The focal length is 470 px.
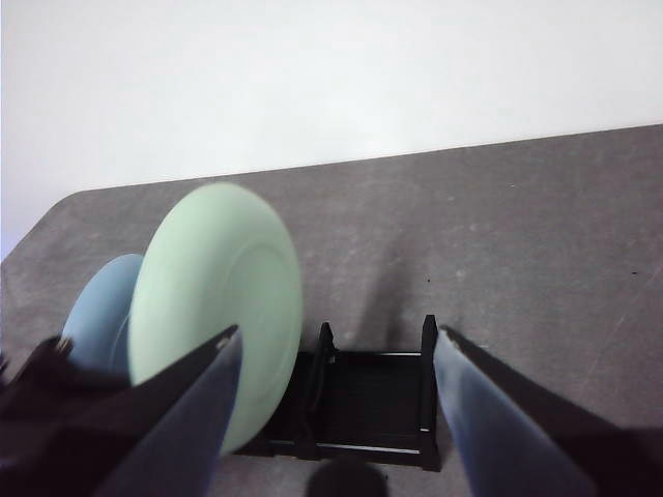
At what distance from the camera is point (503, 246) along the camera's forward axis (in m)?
0.608

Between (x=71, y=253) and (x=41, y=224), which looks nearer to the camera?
(x=71, y=253)

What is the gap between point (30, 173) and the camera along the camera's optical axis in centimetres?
100.0

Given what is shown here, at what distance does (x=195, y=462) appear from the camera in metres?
0.053

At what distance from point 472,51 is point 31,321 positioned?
79.0 cm

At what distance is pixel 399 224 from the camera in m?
0.689

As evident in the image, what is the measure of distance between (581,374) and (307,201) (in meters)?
0.483

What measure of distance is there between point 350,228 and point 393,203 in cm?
8.0

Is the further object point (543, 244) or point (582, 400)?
point (543, 244)

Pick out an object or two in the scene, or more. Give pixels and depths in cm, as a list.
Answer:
- blue plate (96, 316): 41.4 cm

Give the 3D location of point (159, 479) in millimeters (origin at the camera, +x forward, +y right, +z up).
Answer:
(53, -20, -26)

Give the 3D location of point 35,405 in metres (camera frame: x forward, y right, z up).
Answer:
(0.303, -0.197, -0.103)

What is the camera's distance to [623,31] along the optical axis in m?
0.635

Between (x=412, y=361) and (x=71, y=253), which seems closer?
(x=412, y=361)

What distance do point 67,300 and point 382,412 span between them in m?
0.800

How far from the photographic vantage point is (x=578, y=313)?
1.683 ft

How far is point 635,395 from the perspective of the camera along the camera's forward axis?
17.21 inches

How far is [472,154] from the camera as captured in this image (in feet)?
2.529
